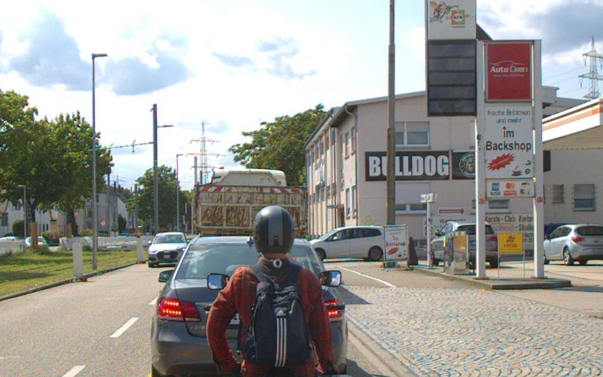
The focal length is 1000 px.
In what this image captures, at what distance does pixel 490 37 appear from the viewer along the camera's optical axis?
87.0ft

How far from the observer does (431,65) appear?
26542 mm

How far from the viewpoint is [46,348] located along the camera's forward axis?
13219mm

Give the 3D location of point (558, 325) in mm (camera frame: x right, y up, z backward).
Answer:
(3852, -1961, -14989)

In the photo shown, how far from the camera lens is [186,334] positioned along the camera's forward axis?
8.46 meters

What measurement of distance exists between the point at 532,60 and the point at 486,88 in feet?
4.62

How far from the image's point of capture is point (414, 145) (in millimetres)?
50865

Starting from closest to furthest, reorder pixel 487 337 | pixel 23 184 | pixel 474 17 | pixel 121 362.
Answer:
pixel 121 362 → pixel 487 337 → pixel 474 17 → pixel 23 184

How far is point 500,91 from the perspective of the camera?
26515 millimetres

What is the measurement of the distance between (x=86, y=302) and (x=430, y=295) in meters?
7.59

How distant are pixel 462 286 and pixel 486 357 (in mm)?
13015

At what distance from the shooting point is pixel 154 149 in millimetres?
70244

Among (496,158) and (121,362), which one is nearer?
(121,362)

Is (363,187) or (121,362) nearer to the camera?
(121,362)

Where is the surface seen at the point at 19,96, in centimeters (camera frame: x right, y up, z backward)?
(-1755, 546, -6183)

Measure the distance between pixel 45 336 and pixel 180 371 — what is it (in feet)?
22.4

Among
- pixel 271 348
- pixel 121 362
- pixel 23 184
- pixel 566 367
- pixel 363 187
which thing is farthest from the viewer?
pixel 23 184

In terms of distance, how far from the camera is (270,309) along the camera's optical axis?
5.15 metres

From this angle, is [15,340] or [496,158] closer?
[15,340]

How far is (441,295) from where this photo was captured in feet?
71.7

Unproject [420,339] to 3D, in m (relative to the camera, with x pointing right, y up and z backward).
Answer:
(1.67, -2.03, -14.00)

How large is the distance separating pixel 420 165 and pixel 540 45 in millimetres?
24211

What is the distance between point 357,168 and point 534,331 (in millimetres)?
36492
